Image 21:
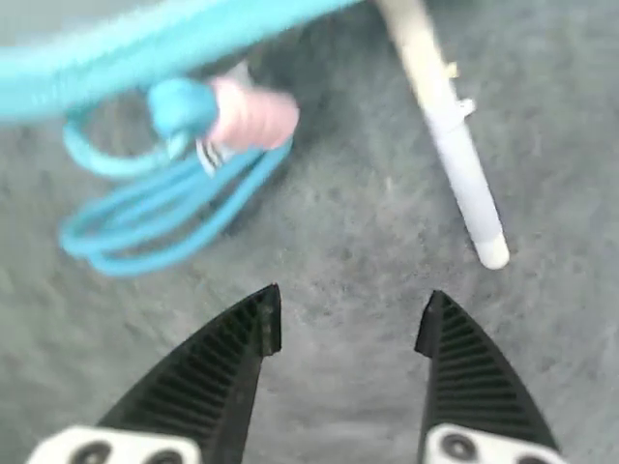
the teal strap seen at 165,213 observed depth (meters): 0.158
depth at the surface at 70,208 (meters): 0.157
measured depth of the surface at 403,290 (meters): 0.184
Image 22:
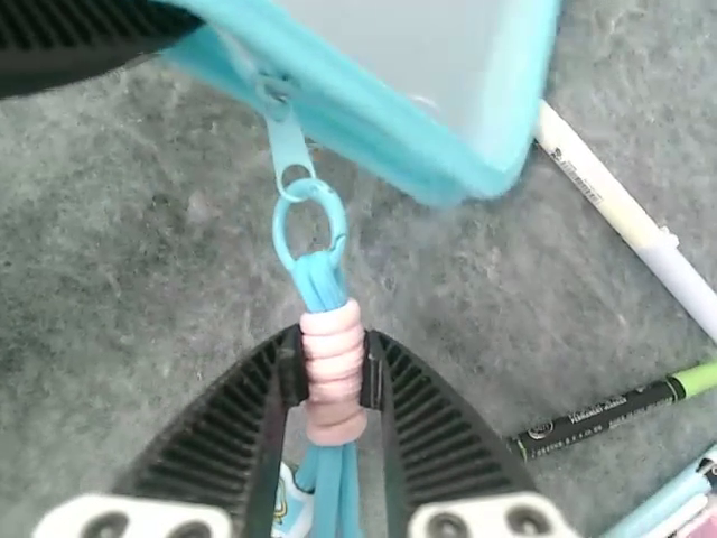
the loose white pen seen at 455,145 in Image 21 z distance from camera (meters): 0.163
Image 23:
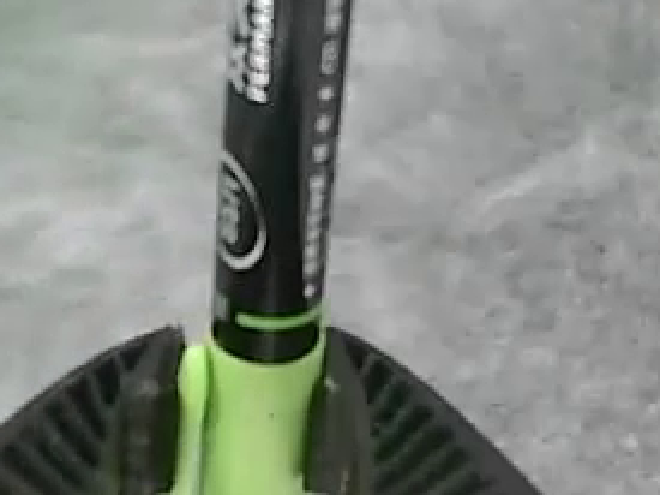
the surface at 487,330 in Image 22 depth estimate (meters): 0.199
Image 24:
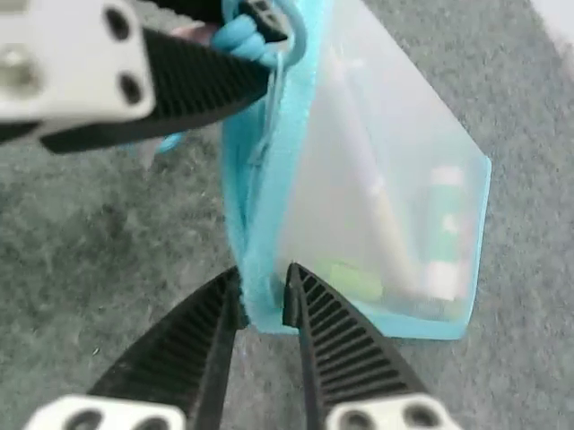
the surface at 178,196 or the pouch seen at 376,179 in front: surface at 178,196
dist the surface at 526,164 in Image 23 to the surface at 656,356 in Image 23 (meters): 0.047
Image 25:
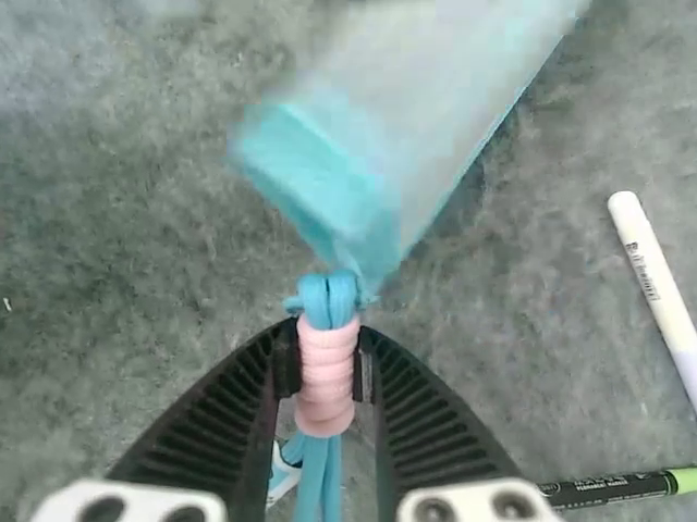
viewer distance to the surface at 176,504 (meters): 0.072
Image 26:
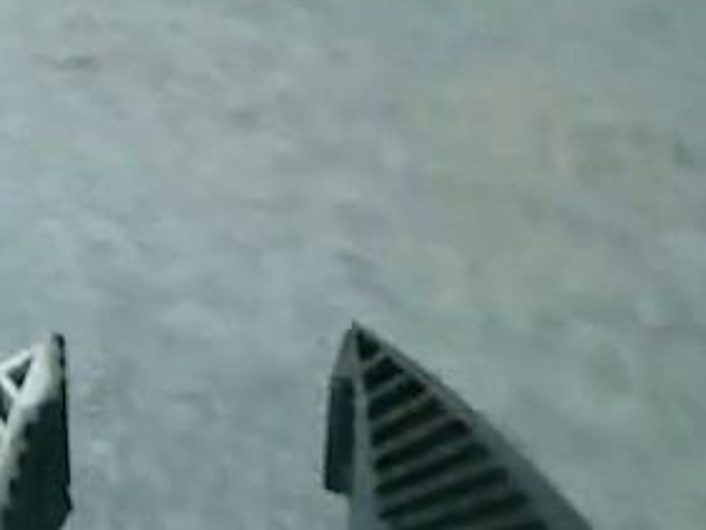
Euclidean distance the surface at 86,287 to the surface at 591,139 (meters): 0.134
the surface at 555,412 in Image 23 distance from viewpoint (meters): 0.214
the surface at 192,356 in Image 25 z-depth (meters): 0.186
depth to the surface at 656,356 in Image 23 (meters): 0.212
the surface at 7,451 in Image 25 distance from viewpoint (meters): 0.176
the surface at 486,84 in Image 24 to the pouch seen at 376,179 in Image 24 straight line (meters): 0.143
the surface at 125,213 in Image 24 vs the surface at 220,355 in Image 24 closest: surface at 220,355 in Image 24
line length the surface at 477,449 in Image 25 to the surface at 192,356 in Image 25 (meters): 0.129
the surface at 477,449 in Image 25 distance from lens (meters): 0.088
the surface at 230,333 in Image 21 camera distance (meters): 0.110
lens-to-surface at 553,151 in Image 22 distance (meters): 0.200
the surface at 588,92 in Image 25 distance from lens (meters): 0.212
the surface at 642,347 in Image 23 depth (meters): 0.211
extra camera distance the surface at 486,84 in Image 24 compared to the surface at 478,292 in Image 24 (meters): 0.048
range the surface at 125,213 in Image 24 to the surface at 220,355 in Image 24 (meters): 0.130
